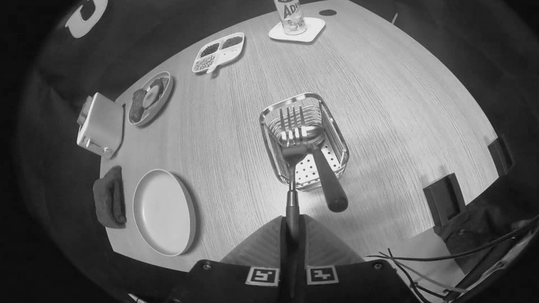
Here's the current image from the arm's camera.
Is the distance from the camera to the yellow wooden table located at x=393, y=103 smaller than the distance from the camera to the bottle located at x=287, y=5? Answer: Yes
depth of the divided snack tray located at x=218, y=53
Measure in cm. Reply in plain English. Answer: In this image, the depth of the divided snack tray located at x=218, y=53 is roughly 44.2 cm.
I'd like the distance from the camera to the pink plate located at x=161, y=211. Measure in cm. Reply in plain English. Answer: Relative to the camera, the pink plate located at x=161, y=211 sits at a depth of 32.6 cm.
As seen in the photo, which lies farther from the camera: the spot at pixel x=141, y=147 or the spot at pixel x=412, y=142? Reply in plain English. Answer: Of the spot at pixel x=141, y=147 and the spot at pixel x=412, y=142, the one sitting further away is the spot at pixel x=141, y=147.
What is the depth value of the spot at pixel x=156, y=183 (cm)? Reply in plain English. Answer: The distance between the lens and the spot at pixel x=156, y=183 is 35.0 cm.
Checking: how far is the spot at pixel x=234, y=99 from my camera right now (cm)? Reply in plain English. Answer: The range from the camera to the spot at pixel x=234, y=99 is 36.6 cm.
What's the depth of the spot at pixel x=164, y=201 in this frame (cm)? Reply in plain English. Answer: In camera coordinates, the spot at pixel x=164, y=201 has a depth of 33.1 cm.
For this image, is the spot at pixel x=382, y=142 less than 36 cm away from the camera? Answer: Yes
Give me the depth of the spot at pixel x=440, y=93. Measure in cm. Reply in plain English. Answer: The distance between the lens and the spot at pixel x=440, y=93 is 21.6 cm.
